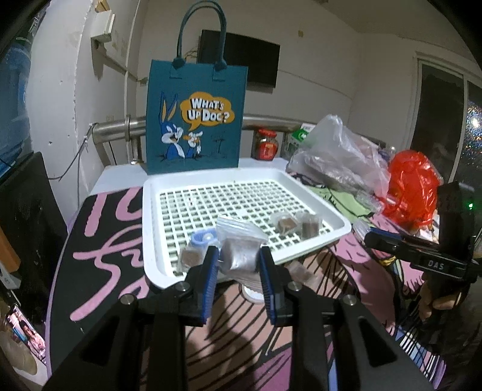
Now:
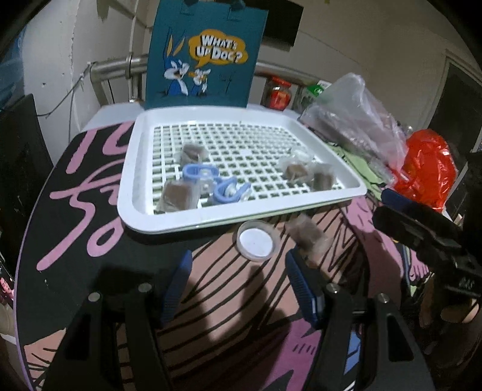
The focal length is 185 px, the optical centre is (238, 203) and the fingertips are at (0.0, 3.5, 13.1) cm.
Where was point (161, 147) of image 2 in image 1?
[169, 214]
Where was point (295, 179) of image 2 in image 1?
[285, 232]
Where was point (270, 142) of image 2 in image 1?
[262, 198]
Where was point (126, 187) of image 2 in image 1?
[148, 252]
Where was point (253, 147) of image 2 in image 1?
[247, 206]
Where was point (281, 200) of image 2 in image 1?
[275, 253]
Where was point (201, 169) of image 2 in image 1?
[205, 234]
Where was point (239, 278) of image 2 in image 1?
[246, 318]
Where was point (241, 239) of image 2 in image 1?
[245, 288]
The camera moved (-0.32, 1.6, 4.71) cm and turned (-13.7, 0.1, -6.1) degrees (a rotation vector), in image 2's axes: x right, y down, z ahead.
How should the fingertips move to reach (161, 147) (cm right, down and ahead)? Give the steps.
Same point in image 1: (169, 214)
Lens distortion: too large to triangulate
Depth by eye ≈ 23.6 cm
Right of the camera ≈ -10.8 cm
Down from the camera ≈ -7.8 cm
From the fingertips = (right, down, depth) - fingertips = (-10.8, -7.8, 23.6) - (0.0, 3.5, 13.1) = (-10.8, -11.3, 10.5) cm
Between the fingers? no
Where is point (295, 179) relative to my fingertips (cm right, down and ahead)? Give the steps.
Same point in image 1: (285, 232)
Lens distortion: too large to triangulate
Depth by eye ≈ 22.7 cm
Right of the camera ≈ 7.2 cm
Down from the camera ≈ -3.0 cm
From the fingertips = (right, down, depth) - fingertips = (7.2, -3.0, 22.7) - (0.0, 3.5, 13.1) = (7.2, -6.5, 9.6) cm
Between the fingers? no
